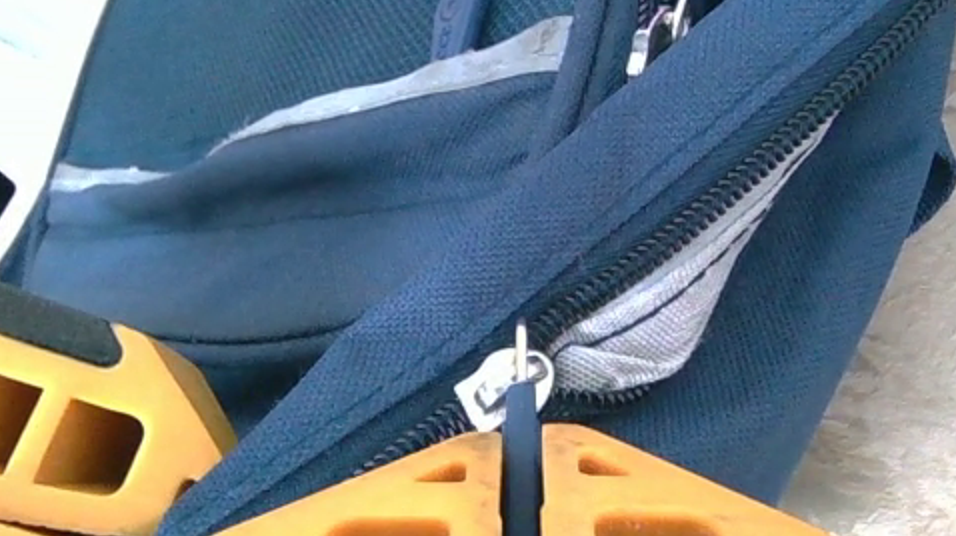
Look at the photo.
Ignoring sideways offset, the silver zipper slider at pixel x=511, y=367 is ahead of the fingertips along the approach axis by 0.011 m.
